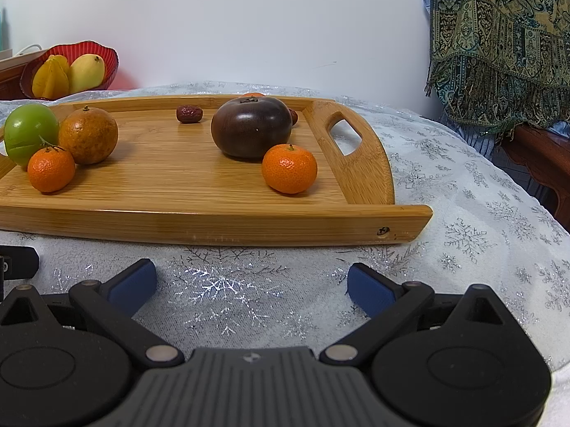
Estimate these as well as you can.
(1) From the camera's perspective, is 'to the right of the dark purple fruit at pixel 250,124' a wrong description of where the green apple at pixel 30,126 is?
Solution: yes
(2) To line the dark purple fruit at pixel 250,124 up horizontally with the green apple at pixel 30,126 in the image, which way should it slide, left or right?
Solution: left
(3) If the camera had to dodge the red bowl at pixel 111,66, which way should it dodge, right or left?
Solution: right
